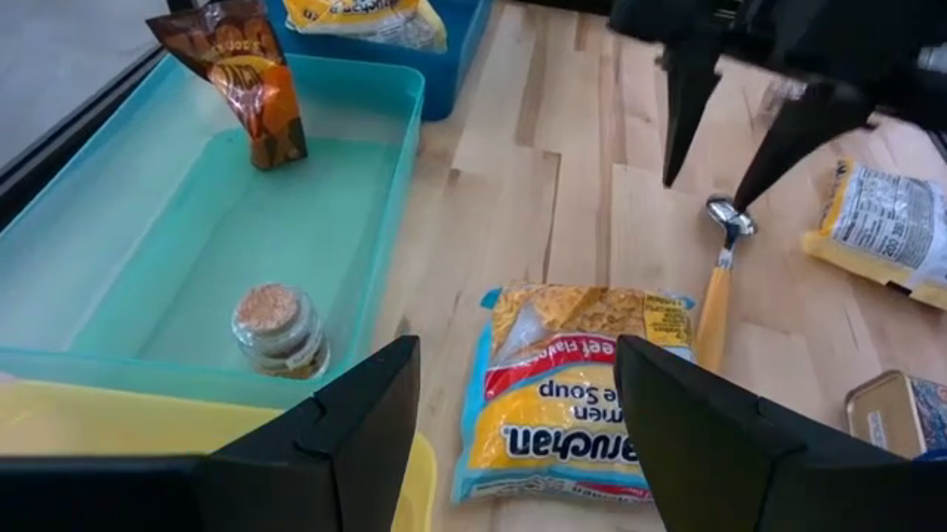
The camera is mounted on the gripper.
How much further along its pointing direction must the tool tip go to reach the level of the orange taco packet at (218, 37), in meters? About 0.24 meters along the axis.
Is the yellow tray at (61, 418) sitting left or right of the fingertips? Left for the yellow tray at (61, 418).
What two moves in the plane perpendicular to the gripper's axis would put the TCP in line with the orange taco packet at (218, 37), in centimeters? Move the gripper 18 centimeters left and 9 centimeters up.
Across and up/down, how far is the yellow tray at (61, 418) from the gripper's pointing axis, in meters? In the gripper's frame, pointing the fingers straight at the yellow tray at (61, 418) calls for a shift of 0.19 meters left and 0.07 meters down.
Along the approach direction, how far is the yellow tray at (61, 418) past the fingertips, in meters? Roughly 0.07 meters.
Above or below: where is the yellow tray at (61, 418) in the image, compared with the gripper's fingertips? In the image, the yellow tray at (61, 418) is below the gripper's fingertips.
